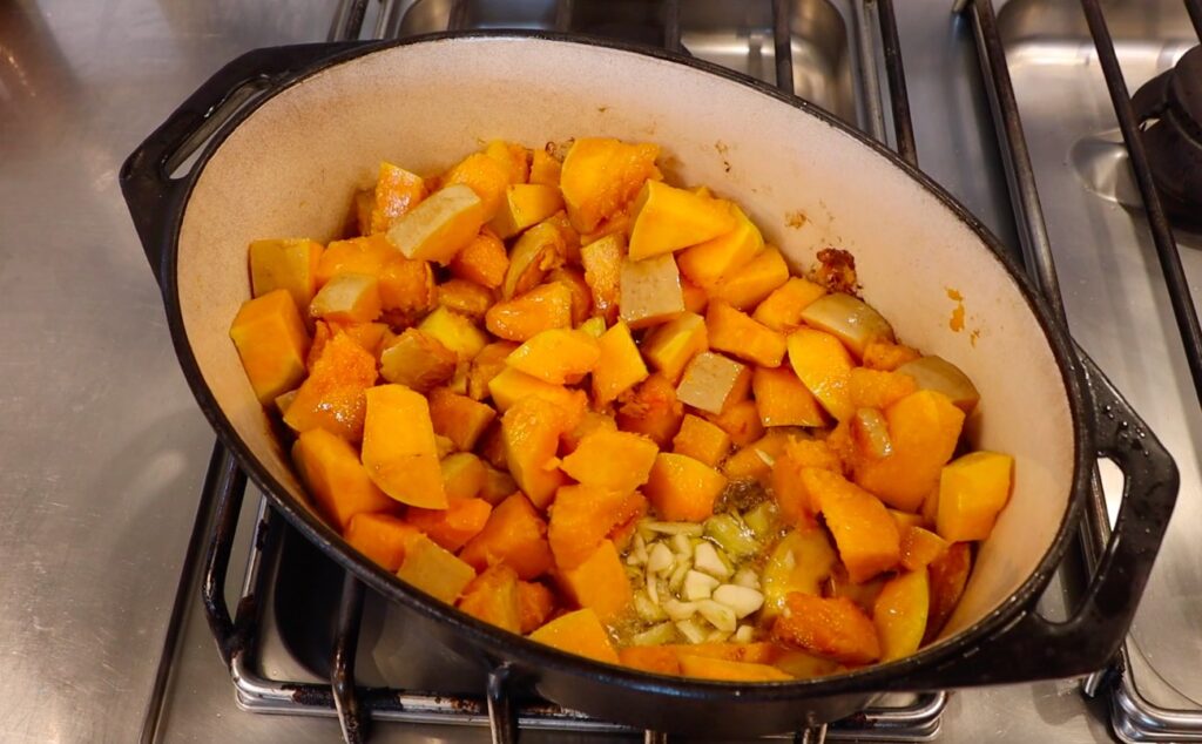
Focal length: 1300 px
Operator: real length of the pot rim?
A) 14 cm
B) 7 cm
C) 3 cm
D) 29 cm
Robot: D)
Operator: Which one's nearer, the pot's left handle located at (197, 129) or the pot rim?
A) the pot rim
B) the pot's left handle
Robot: A)
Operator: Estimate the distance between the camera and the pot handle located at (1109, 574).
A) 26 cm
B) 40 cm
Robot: B)
